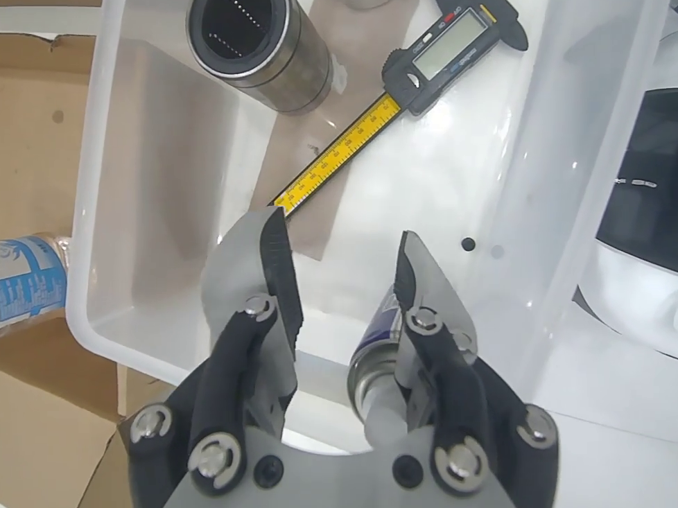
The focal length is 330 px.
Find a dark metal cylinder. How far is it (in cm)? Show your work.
Pixel: (250, 35)
Edge pixels: (210, 74), (304, 13)
Apparent span = sqrt((304 - 210)^2 + (74 - 13)^2) = 112 px
True span: about 4.9 cm
Depth = focal length * true span / apparent span = 330 * 4.9 / 112 = 14.4 cm
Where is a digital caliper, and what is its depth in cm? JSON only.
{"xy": [478, 17], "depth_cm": 17.0}
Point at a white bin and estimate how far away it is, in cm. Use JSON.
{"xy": [515, 157], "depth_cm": 18.9}
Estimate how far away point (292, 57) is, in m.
0.144
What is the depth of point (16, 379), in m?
0.208
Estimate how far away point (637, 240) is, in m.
0.571
